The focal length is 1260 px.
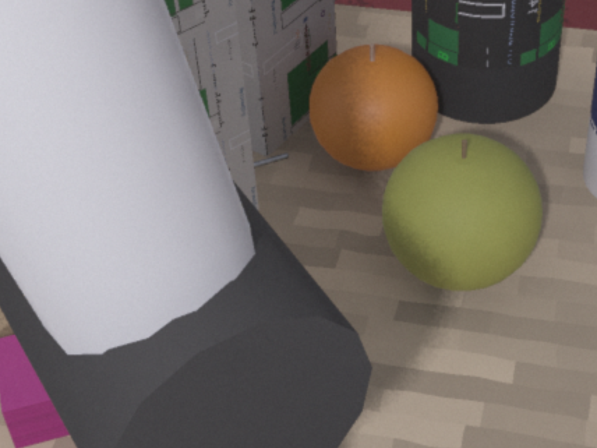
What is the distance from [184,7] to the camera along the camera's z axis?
472 millimetres

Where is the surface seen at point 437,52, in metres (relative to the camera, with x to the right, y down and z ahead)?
(0.078, -0.097, 0.708)

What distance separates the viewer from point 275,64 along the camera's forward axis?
687mm

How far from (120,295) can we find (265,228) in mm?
70

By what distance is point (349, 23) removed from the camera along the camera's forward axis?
80.8 cm

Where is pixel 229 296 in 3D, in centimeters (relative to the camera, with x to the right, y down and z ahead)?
(-1.8, 1.9, 32.7)

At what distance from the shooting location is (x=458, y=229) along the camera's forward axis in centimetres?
58.8

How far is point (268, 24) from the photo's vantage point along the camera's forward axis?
66.5 cm

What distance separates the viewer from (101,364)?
330 millimetres

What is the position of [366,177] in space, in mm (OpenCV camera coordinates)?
(38, -26, 702)

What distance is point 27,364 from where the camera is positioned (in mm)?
584

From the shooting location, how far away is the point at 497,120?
2.385 ft

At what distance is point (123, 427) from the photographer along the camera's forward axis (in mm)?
319
